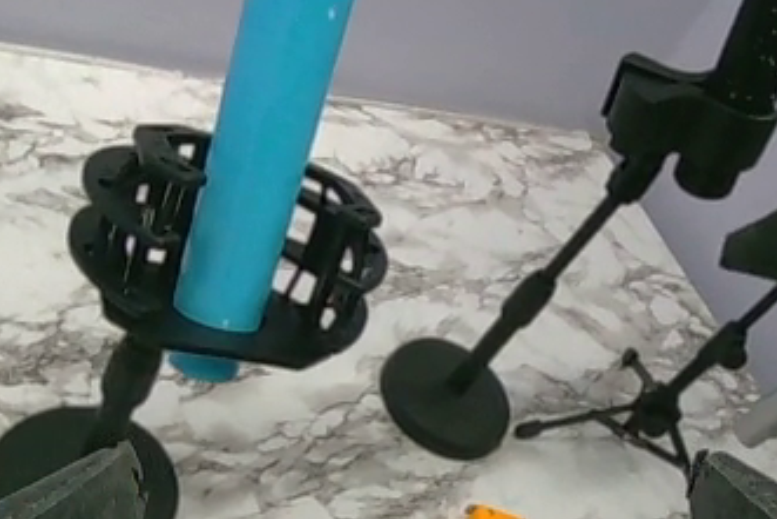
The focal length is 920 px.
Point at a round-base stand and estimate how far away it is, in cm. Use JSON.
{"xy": [454, 421], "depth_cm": 70.5}
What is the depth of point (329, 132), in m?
0.882
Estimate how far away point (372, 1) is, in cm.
86.1
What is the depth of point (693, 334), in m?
0.976
